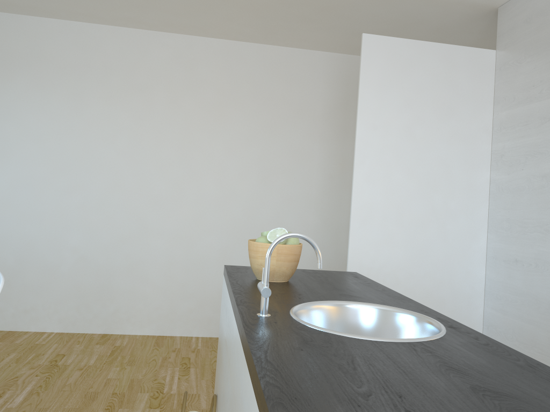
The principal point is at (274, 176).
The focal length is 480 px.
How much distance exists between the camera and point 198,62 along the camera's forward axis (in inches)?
171

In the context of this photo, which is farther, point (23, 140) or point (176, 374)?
point (23, 140)

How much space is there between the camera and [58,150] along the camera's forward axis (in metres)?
4.12

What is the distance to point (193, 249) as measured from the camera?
4.25 m

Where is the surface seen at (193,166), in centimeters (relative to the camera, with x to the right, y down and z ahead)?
(-73, -9, 428)

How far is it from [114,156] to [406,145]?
2506 millimetres

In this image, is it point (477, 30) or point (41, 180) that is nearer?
point (477, 30)

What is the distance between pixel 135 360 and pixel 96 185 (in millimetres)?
1520

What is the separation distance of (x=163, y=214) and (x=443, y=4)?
9.22ft

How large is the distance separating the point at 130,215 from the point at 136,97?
41.6 inches

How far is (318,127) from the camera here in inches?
176

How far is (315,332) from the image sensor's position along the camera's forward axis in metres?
1.08

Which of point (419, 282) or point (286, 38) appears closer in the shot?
point (419, 282)

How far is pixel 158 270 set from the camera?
13.8ft

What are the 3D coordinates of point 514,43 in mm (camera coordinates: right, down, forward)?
(1557, -862, 3093)

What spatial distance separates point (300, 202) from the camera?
4413 millimetres

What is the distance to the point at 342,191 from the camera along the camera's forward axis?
4480mm

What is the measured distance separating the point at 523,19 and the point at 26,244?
4148mm

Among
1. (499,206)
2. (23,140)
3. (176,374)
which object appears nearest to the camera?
(499,206)

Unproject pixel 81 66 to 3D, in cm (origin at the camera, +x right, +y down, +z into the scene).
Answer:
(-170, -96, 418)

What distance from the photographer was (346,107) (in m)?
4.52

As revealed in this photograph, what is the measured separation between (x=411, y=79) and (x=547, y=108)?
83 centimetres

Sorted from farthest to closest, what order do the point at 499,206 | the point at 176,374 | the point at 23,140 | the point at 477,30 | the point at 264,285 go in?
the point at 23,140 > the point at 477,30 > the point at 176,374 > the point at 499,206 > the point at 264,285
